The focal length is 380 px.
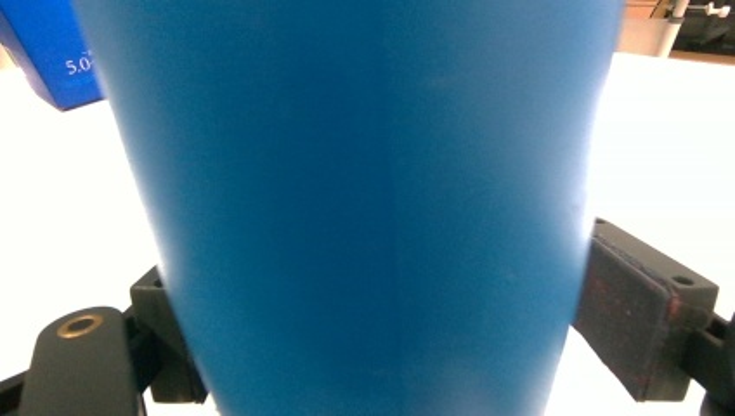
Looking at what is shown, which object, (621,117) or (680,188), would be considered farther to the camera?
(621,117)

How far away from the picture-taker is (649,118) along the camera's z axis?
235mm

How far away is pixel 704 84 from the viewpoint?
276mm

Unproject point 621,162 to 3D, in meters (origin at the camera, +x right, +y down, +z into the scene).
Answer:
(0.135, -0.025, 0.198)

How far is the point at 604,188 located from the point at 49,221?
275 millimetres

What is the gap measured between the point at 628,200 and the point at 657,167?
0.128 ft

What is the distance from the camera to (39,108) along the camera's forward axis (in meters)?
0.32

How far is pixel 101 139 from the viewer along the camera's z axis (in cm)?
26.2

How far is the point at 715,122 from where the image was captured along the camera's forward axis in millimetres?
227

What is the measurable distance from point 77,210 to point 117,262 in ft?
0.19

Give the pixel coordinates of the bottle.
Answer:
(364,174)

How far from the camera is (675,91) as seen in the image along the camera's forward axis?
26.9 cm

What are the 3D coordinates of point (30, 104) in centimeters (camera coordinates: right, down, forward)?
(-30.0, -9.3, 33.4)

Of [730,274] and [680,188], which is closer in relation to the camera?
[730,274]

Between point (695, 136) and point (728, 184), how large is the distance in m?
0.05

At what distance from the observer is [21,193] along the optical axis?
0.21 meters

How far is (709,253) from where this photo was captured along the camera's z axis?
0.469 ft

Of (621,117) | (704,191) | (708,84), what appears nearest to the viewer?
(704,191)
